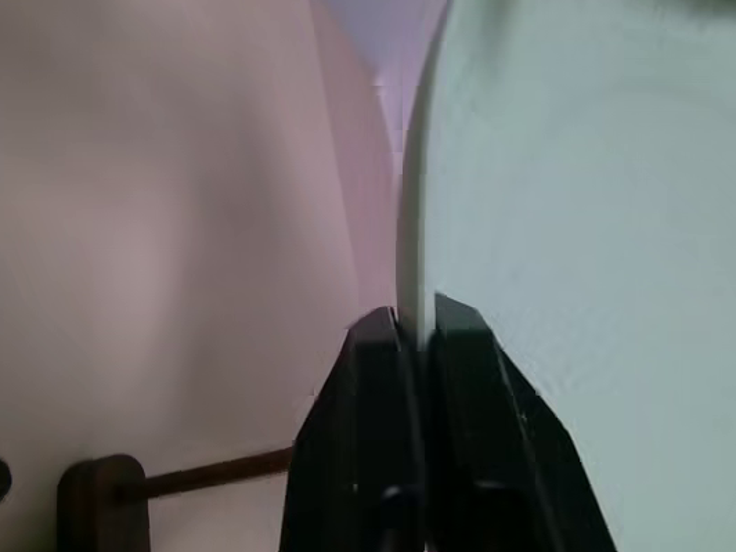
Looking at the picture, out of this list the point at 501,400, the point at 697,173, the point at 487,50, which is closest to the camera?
the point at 501,400

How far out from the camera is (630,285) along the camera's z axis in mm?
128

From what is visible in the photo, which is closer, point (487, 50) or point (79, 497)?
point (487, 50)

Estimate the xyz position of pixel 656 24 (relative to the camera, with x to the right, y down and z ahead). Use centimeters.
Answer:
(7.3, -6.4, 14.0)

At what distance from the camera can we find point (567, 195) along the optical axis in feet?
0.40

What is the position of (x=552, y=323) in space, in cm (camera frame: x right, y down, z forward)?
(3.9, 1.0, 11.7)

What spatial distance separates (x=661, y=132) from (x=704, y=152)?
0.02 metres

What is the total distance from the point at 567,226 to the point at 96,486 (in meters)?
0.18

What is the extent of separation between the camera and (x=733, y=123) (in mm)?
154

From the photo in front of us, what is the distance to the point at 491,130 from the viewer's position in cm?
11.1

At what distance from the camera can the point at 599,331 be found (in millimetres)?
121

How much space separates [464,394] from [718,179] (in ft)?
0.41

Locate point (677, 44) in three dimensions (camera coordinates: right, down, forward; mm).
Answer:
(80, -60, 144)

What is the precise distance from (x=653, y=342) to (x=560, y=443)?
7.5 centimetres

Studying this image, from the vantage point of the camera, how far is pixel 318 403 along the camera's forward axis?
7.0cm

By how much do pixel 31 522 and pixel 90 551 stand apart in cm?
2.3

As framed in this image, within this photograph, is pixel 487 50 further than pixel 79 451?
No

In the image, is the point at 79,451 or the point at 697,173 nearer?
the point at 697,173

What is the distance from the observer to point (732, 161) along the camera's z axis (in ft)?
0.50

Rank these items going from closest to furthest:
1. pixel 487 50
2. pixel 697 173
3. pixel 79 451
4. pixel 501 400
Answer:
pixel 501 400, pixel 487 50, pixel 697 173, pixel 79 451

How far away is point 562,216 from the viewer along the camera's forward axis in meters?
0.12

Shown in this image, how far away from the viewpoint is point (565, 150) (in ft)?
0.41
